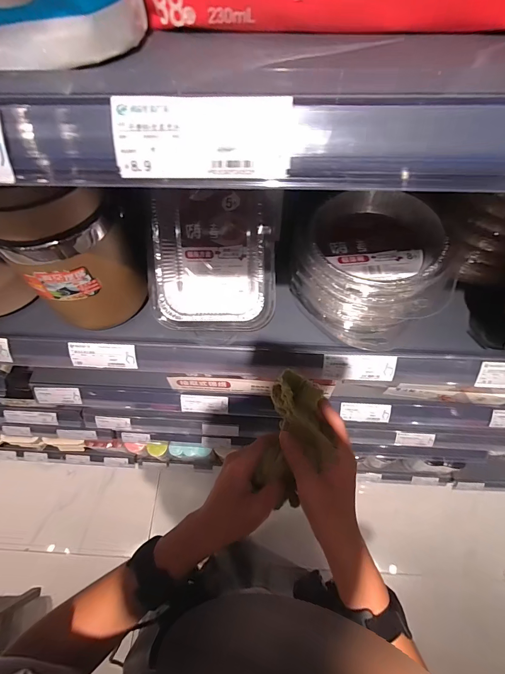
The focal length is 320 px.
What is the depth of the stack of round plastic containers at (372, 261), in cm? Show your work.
Opposite edges: (289, 285), (455, 285)
Actual size: about 21.2 cm
Size in pixels = 455 - 289 = 166 px
Distance = focal length * actual size / size in pixels = 320 * 21.2 / 166 = 40.9 cm
